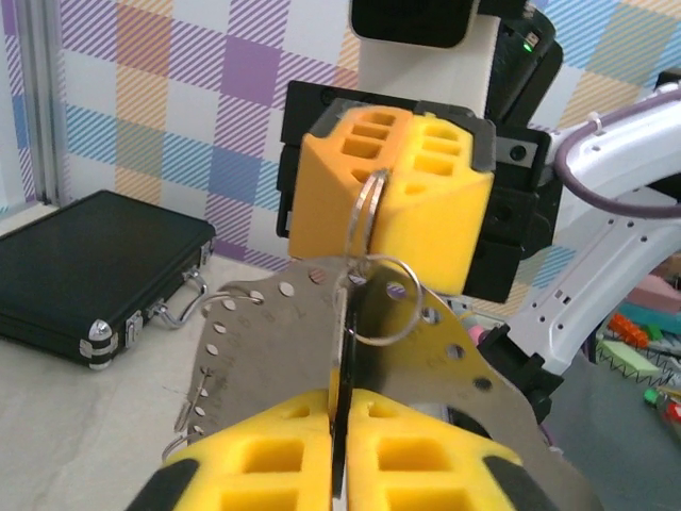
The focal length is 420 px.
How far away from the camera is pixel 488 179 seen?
10.3cm

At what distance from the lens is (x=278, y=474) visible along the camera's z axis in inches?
2.40

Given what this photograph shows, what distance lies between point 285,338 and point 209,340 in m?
0.03

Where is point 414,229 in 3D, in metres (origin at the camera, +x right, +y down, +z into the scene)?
(0.017, -0.006, 0.090)

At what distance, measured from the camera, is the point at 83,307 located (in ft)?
1.46

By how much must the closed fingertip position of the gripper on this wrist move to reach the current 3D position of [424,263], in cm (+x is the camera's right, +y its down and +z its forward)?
(2.0, -3.4, 0.3)

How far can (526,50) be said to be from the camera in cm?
20.2

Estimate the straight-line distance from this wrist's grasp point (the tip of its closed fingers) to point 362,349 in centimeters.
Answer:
1.6

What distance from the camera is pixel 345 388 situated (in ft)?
0.28

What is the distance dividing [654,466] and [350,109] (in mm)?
673

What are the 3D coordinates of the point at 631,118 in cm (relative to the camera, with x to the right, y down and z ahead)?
(22.0, -10.2, 30.6)

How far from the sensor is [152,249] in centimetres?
57.3

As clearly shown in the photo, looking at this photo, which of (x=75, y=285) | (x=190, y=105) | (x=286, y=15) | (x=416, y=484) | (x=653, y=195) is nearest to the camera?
(x=416, y=484)

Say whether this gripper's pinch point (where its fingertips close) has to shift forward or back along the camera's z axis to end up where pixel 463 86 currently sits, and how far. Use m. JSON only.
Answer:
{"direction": "forward", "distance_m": 0.061}

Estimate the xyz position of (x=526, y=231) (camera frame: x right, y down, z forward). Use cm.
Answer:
(7.3, -1.0, 15.8)

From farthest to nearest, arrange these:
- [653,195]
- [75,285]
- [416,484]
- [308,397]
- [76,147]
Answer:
[76,147] → [75,285] → [653,195] → [308,397] → [416,484]

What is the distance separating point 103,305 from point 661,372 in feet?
2.96

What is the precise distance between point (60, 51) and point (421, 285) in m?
0.83

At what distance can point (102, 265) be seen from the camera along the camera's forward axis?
51.4 cm

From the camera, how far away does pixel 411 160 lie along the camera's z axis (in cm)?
10.6

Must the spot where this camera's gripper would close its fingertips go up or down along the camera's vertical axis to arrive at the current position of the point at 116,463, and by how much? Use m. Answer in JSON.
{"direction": "down", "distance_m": 0.153}

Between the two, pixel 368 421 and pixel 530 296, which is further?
pixel 530 296

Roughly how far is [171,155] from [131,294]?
0.34 meters

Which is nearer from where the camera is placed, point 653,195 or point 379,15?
point 379,15

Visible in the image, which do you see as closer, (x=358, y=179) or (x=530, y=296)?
(x=358, y=179)

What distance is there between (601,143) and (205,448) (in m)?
0.34

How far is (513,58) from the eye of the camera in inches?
7.98
